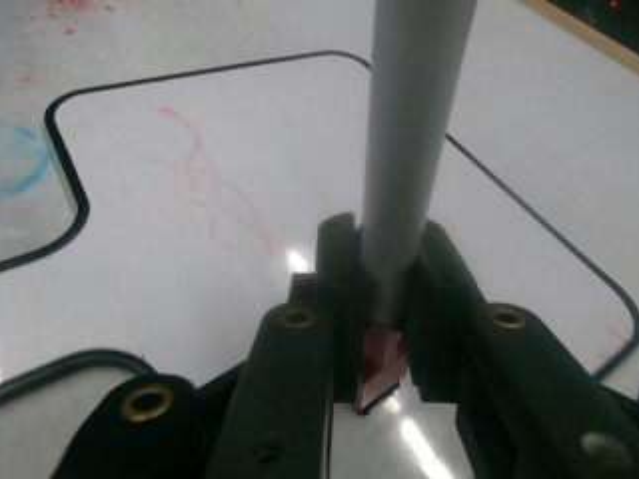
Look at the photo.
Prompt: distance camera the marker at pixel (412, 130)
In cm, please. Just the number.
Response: 6.6

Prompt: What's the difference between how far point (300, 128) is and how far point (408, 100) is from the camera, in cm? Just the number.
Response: 13.3

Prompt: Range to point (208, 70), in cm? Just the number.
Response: 21.5

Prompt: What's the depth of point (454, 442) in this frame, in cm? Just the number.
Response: 11.8

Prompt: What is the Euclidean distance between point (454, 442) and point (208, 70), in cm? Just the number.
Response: 19.3

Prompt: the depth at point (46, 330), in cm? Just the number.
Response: 12.2

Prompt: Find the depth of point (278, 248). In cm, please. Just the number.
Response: 15.1

